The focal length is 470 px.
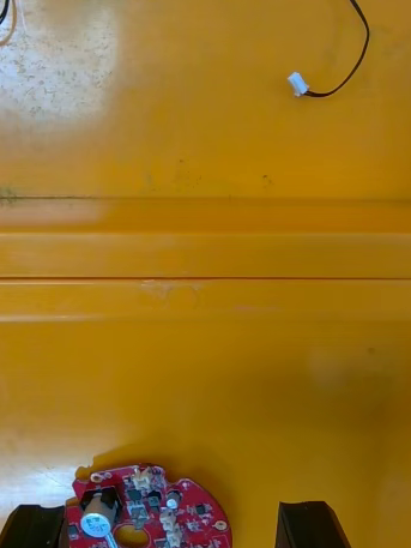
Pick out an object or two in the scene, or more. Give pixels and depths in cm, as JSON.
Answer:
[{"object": "circuit board", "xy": [147, 531], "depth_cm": 24.2}]

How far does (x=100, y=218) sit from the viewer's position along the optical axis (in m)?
0.177

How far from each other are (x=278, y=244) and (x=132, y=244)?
1.86 inches

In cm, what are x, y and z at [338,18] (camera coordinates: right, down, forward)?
(5.4, -10.4, 19.9)

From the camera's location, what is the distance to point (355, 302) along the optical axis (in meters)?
0.162

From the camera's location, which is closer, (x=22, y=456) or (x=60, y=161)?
(x=60, y=161)

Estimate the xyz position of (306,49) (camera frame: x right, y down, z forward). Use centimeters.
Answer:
(4.1, -9.2, 20.1)

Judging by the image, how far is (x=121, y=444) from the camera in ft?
0.789

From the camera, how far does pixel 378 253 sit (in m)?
0.159

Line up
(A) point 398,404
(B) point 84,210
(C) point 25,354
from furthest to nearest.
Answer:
(A) point 398,404 → (C) point 25,354 → (B) point 84,210

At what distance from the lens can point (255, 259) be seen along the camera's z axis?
0.156 metres

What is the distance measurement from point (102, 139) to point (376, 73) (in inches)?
4.70

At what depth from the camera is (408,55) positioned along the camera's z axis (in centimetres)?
20.5

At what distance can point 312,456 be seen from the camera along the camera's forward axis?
0.253m

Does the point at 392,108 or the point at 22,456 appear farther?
the point at 22,456

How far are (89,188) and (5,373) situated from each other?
0.100 meters

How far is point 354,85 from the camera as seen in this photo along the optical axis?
0.206 m

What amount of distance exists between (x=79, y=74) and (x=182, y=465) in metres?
0.196
